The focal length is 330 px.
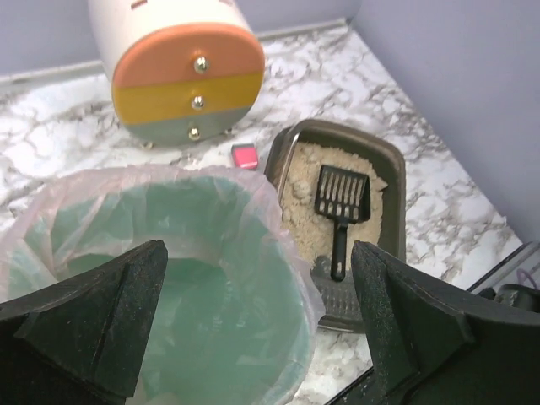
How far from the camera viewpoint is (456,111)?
2.585 ft

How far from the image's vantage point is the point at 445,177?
763mm

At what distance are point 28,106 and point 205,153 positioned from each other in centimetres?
31.4

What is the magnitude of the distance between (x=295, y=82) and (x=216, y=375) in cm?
63.1

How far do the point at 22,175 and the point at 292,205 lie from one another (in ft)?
1.46

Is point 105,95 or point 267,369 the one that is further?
point 105,95

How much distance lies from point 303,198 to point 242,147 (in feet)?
0.50

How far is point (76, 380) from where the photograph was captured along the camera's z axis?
0.08m

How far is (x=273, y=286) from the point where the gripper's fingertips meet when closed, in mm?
188

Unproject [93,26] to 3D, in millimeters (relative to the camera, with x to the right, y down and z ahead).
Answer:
(-263, -264, 479)

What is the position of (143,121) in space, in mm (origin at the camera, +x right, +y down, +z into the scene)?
(-198, -130, 505)

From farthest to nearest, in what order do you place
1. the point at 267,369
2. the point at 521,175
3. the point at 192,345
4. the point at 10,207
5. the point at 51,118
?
the point at 521,175, the point at 51,118, the point at 10,207, the point at 192,345, the point at 267,369

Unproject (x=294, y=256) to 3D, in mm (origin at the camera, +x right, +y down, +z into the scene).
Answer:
(20, 44, 294)

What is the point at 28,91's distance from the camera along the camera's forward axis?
0.58 m

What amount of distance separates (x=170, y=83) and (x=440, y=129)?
688 millimetres

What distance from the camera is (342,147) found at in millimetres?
649

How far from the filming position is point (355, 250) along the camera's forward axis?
0.465 ft

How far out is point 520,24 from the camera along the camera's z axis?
628 mm

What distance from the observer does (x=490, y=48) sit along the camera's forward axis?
0.68 metres

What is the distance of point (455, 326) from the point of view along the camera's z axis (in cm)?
6.5

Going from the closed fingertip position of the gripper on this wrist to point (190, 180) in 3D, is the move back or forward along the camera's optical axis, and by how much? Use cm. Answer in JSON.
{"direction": "forward", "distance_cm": 15.5}

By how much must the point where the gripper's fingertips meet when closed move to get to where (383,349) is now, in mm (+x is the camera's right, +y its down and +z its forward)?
(43, 28, -42)

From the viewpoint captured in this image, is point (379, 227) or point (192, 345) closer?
point (192, 345)

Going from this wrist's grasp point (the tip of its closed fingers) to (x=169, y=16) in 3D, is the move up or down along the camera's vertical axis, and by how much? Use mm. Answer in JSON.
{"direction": "up", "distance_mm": 250}

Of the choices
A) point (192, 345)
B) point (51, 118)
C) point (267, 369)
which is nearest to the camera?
point (267, 369)

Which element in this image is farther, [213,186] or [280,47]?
[280,47]

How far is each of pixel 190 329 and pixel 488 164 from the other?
0.75m
